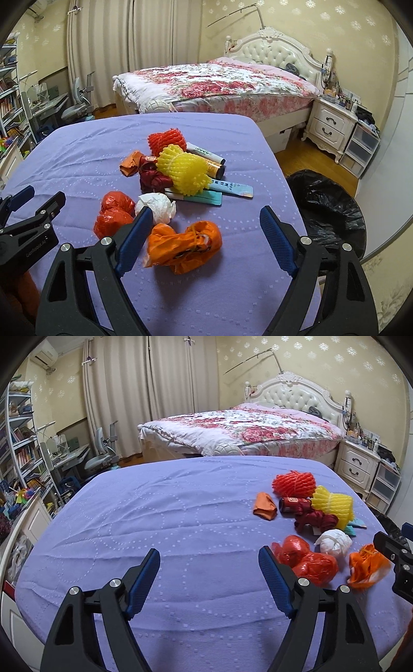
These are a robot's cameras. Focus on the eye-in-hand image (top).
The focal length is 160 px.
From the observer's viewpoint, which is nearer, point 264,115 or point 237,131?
point 237,131

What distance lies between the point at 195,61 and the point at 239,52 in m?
1.016

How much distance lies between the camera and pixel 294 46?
1.410m

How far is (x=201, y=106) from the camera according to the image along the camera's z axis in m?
0.648

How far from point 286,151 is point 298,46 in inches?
57.61

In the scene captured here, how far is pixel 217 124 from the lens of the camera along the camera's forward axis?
38.7cm

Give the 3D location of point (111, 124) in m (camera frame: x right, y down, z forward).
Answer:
(-0.279, -0.122, 0.394)

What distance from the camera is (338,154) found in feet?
4.215

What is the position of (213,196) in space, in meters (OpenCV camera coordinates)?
(0.008, 0.039, 0.213)

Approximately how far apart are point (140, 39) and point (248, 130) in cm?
280.3

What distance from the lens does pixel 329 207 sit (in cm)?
32.1

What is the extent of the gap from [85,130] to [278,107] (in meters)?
1.130

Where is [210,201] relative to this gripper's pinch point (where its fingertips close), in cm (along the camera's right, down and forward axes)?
(0.4, 0.9, 7.7)

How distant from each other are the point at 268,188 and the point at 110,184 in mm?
250

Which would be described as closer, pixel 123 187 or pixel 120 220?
pixel 120 220

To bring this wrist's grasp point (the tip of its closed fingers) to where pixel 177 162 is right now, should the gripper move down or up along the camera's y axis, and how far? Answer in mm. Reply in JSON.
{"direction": "up", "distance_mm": 42}

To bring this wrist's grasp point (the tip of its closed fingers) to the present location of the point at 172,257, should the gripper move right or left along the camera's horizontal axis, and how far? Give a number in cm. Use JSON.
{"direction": "left", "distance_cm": 3.1}

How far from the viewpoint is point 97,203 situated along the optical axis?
0.633ft

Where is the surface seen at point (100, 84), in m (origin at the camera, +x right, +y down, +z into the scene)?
(-1.770, -1.369, 1.950)

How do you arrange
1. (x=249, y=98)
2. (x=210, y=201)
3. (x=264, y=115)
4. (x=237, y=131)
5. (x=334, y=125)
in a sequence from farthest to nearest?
(x=334, y=125) → (x=264, y=115) → (x=249, y=98) → (x=237, y=131) → (x=210, y=201)

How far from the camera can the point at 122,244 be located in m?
0.067

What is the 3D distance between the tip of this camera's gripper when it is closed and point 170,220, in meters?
0.079

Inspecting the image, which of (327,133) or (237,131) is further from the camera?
(327,133)

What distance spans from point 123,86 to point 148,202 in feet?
3.582

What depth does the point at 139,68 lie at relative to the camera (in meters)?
2.180

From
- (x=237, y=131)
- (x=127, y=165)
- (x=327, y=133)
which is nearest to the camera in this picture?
(x=127, y=165)

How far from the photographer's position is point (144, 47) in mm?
1996
